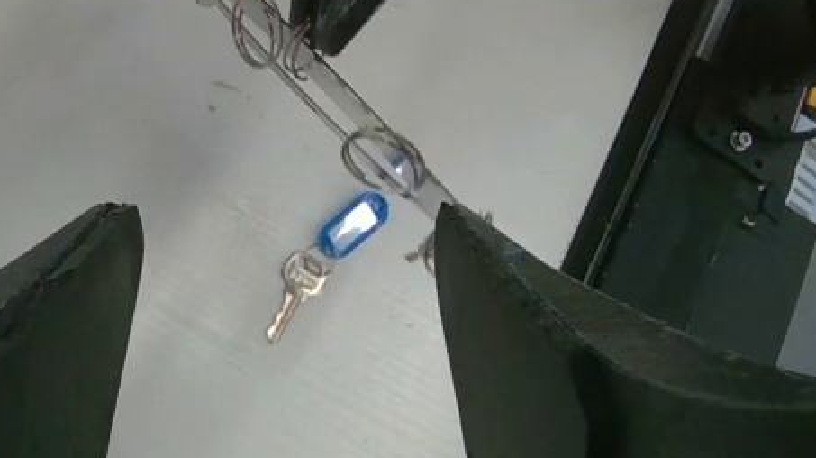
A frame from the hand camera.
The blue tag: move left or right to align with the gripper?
left
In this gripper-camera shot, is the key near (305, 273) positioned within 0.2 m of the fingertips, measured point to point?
No.
